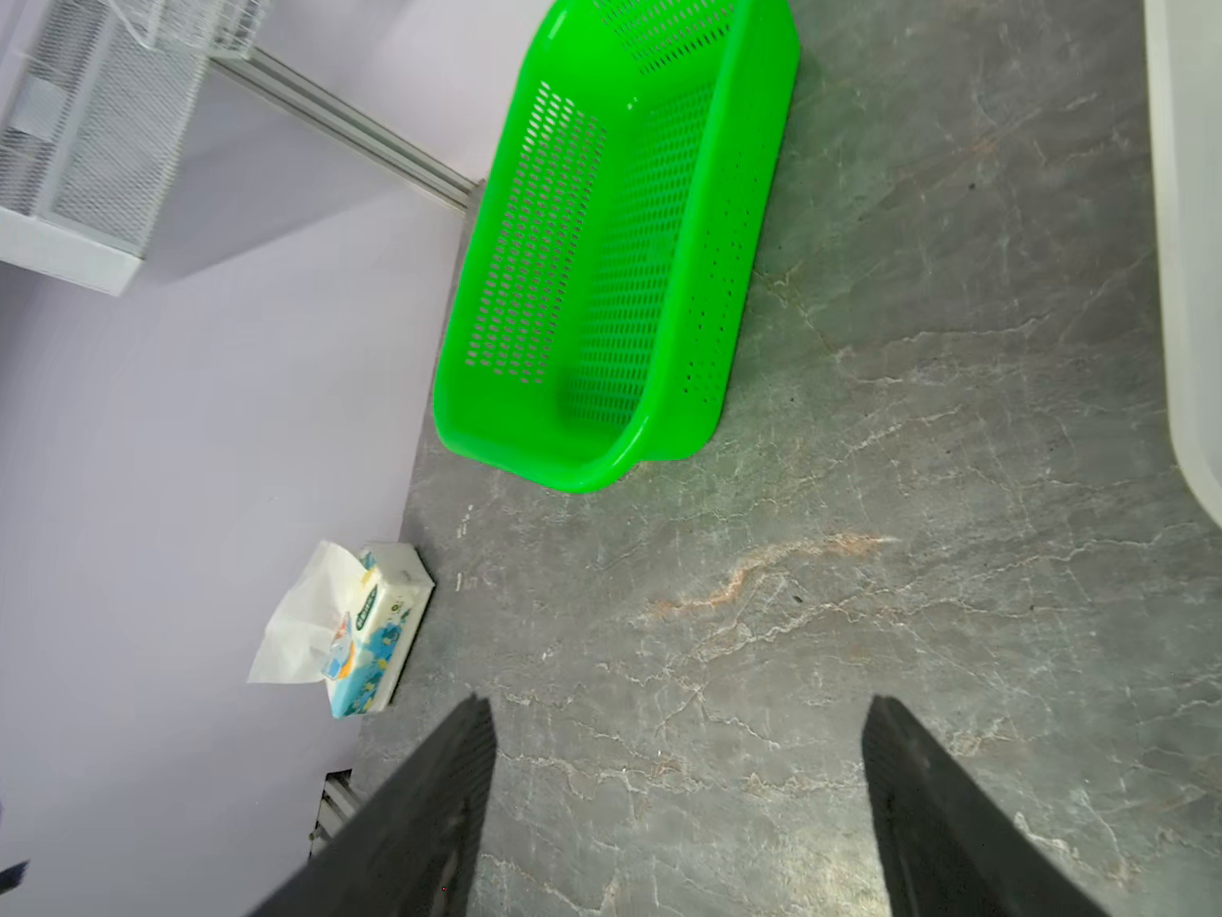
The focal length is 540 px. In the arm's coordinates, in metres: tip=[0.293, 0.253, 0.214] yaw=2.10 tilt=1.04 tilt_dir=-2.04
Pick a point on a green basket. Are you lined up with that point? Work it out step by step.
Green basket: pixel (592, 335)
Spot straight below the gripper: (978, 667)
Offset right in the picture ≈ -0.264 m
Offset up in the picture ≈ 0.242 m
Picture right, in the arm's axes = (cos(yaw), sin(yaw)) = (cos(2.10), sin(2.10)) = (-0.505, 0.863)
Picture up, in the arm's axes = (-sin(yaw), cos(yaw)) = (-0.863, -0.505)
Move = offset right × picture right + offset up × picture up = -0.264 × (-0.505, 0.863) + 0.242 × (-0.863, -0.505) = (-0.076, -0.350) m
Target = tip + move = (0.293, 0.253) + (-0.076, -0.350) = (0.217, -0.097) m
Distance to move = √((-0.076)² + (-0.350)²) = 0.358 m
Lined up (within 0.02 m)? 0.358 ≥ 0.02, so no
